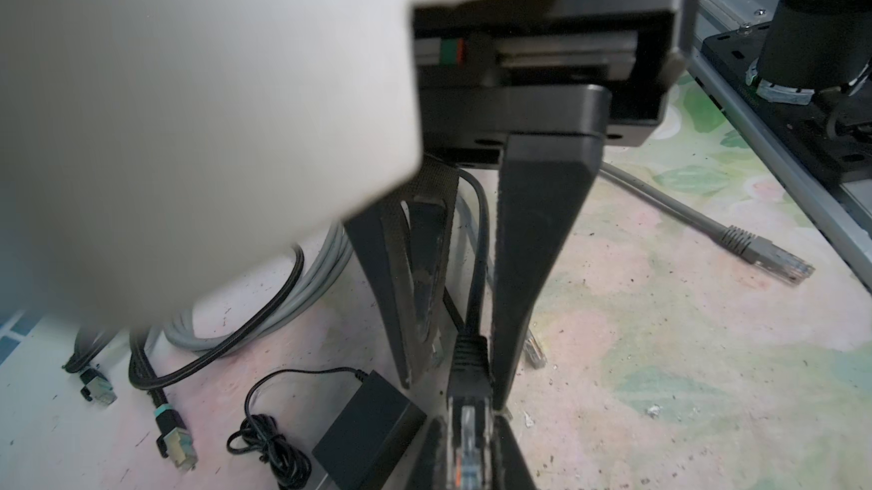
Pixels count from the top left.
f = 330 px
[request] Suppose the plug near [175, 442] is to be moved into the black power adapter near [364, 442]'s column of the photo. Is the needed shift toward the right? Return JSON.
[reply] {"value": "yes"}
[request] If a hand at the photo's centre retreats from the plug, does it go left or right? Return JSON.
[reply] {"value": "right"}
